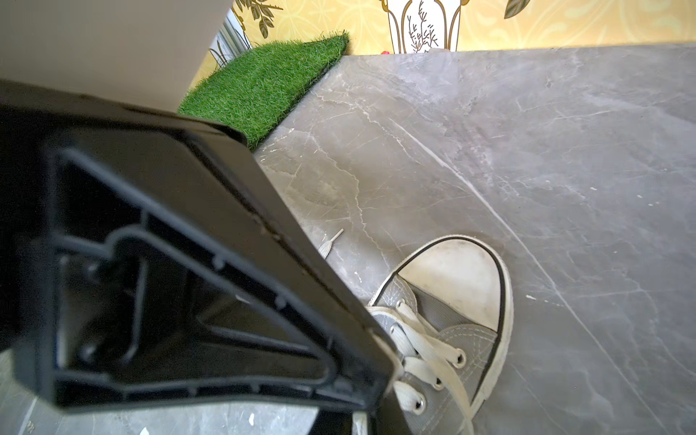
Could you estimate how far the point at (432, 29) is from the camera? Answer in a sentence.
The camera sees the point at (432, 29) at a depth of 16.7 inches.
What's the camera depth reading for the point at (560, 256)? Answer in a sentence.
Measured from the camera, the point at (560, 256) is 7.6 inches away.
From the camera's point of view, is the point at (469, 266) or the point at (610, 206) farther away? Answer in a sentence.
Of the point at (610, 206) and the point at (469, 266), the one with the larger depth is the point at (610, 206).
Pick the farther one: the point at (334, 80) or the point at (385, 271). Answer in a sentence.
When the point at (334, 80) and the point at (385, 271) are compared by camera distance, the farther is the point at (334, 80).
Where along the depth axis is the point at (222, 349), counting from the camera? Tell me briefly.
The point at (222, 349) sits 2.8 inches from the camera.
